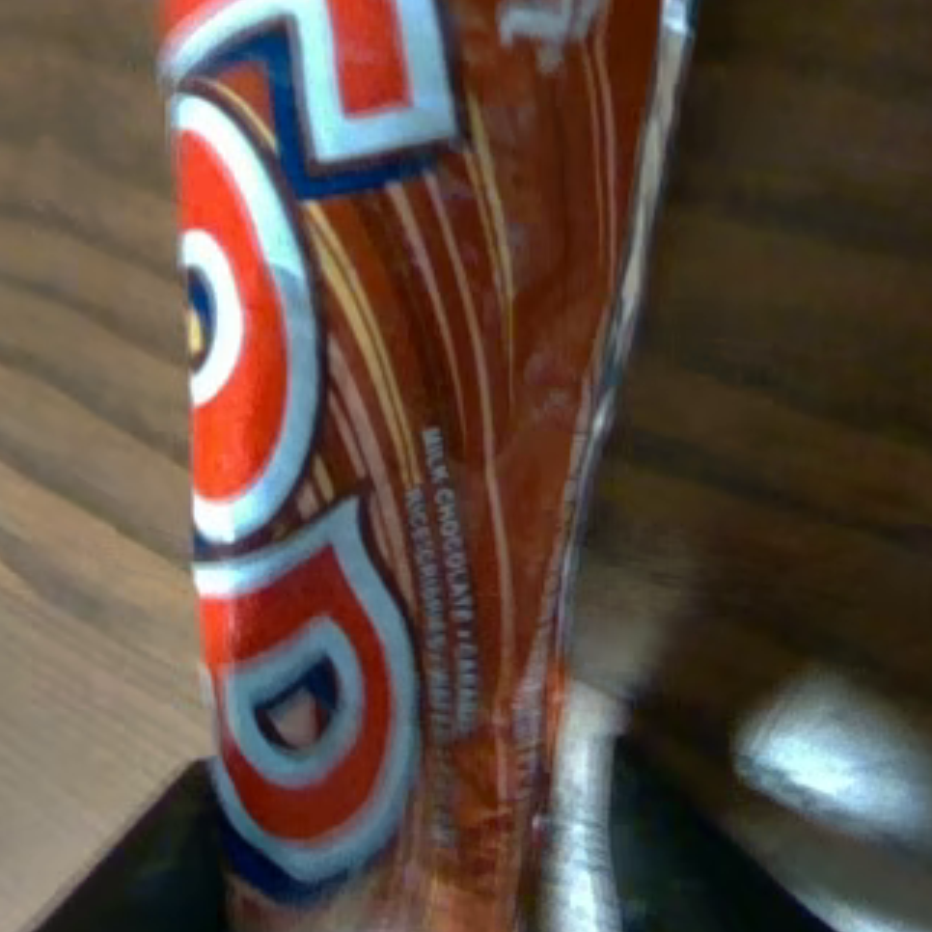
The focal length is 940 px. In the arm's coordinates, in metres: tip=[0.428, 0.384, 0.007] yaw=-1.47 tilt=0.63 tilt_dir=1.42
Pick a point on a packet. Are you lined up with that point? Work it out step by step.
Packet: at (424, 111)
Going straight down, the gripper lands at: (391, 830)
Gap right in the image ≈ 0.012 m
Gap up in the image ≈ 0.066 m
Image right, in the arm's axes = (cos(yaw), sin(yaw)) = (cos(-1.47), sin(-1.47)) = (0.101, -0.995)
Image up, in the arm's axes = (-sin(yaw), cos(yaw)) = (0.995, 0.101)
Move = gap right * image right + gap up * image up = 0.012 * (0.101, -0.995) + 0.066 * (0.995, 0.101) = (0.067, -0.005) m
New position = tip + move = (0.428, 0.384) + (0.067, -0.005) = (0.495, 0.379) m
Distance to move = sqrt(0.067^2 + (-0.005)^2) = 0.067 m
Lined up (within 0.02 m)? 0.067 >= 0.02, so no
